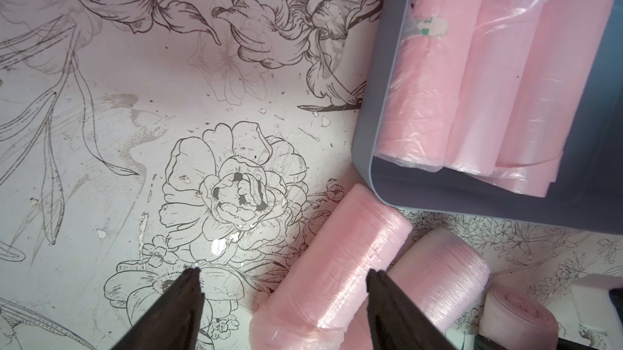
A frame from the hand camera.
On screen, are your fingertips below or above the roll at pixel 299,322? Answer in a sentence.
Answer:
In the picture, the fingertips are above the roll at pixel 299,322.
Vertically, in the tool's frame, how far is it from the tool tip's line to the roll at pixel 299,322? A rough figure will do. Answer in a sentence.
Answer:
From the hand camera's perspective, the roll at pixel 299,322 is offset from the gripper centerline by 8 cm down.
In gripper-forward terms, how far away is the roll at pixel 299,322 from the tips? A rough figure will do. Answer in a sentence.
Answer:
Along the gripper's pointing direction, the roll at pixel 299,322 lies ahead of the fingertips by 3 cm.
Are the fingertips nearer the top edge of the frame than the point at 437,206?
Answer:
No.
